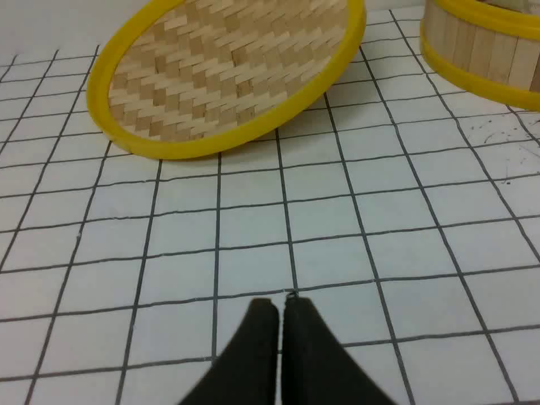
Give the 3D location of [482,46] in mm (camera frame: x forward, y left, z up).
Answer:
(396, -164, 120)

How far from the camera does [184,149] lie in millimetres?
376

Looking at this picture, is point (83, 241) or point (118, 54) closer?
point (83, 241)

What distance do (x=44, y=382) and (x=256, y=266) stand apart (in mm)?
126

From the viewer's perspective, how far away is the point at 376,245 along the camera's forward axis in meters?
0.309

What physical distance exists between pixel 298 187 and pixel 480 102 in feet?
0.583

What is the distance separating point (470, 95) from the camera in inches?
16.68

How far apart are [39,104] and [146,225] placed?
214 millimetres

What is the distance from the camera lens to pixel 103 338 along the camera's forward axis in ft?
0.887

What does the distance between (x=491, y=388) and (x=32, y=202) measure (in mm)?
310

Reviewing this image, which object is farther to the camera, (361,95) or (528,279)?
(361,95)

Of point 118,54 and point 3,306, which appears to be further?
point 118,54

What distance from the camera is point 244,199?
349 millimetres

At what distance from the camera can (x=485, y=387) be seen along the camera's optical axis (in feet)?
0.776

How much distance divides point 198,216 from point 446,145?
0.619 ft

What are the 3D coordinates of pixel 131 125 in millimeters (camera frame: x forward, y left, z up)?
(411, 112, 62)

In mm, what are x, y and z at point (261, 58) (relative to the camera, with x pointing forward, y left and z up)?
(437, 7, 124)

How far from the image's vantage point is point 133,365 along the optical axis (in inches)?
10.12

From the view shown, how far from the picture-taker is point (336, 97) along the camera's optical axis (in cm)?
43.7

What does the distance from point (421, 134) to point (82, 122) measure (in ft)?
0.927

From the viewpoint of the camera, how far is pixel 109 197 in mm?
360
